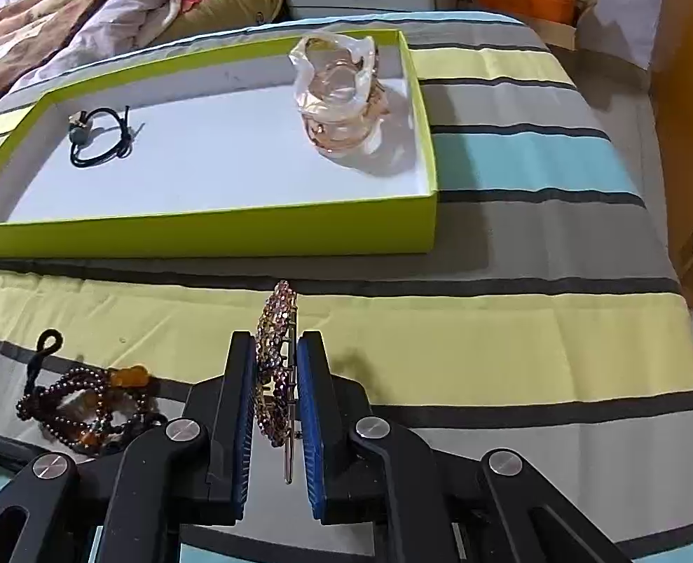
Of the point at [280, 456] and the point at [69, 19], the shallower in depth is the point at [280, 456].
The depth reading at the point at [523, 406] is 13.7 cm.
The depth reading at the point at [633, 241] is 16.8 cm.
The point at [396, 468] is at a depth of 7.4 cm.
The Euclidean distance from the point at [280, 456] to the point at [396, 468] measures 7.3 cm.
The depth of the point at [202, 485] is 6.9 cm.
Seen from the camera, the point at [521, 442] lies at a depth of 13.1 cm.
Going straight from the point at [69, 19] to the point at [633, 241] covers 104.4 cm.
